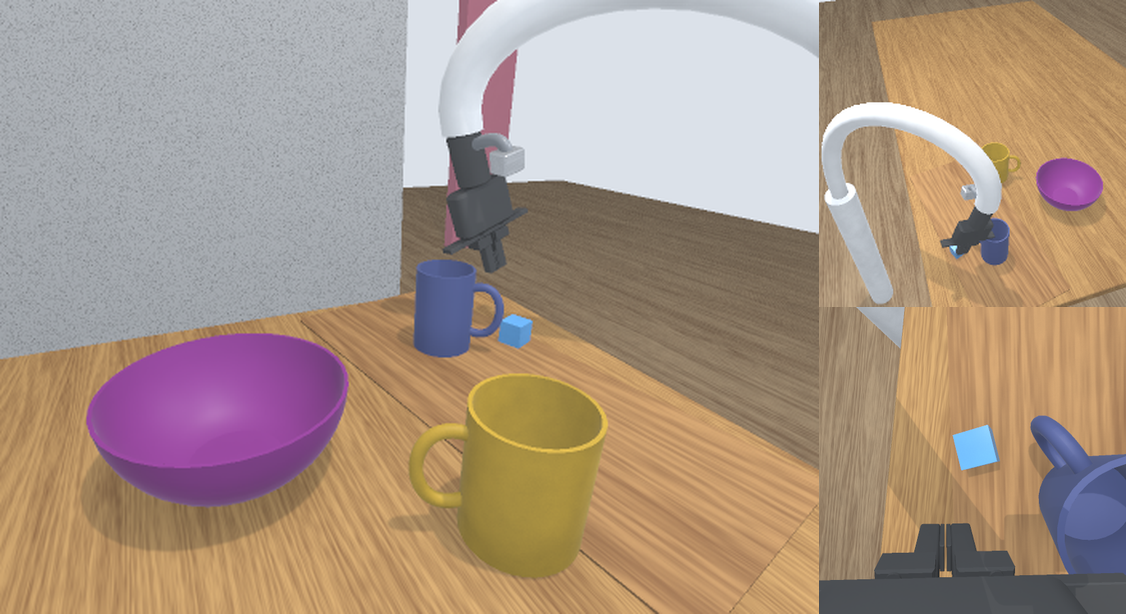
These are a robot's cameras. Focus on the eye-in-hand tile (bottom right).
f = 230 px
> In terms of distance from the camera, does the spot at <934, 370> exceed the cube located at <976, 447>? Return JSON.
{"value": true}
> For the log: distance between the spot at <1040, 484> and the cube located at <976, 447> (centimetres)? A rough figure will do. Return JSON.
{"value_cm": 6}
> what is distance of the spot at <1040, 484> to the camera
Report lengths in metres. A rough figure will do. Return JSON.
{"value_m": 0.20}
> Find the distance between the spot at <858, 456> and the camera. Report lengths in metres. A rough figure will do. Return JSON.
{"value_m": 0.92}
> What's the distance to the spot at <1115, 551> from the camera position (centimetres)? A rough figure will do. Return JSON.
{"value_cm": 16}
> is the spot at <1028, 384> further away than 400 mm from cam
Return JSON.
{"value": false}
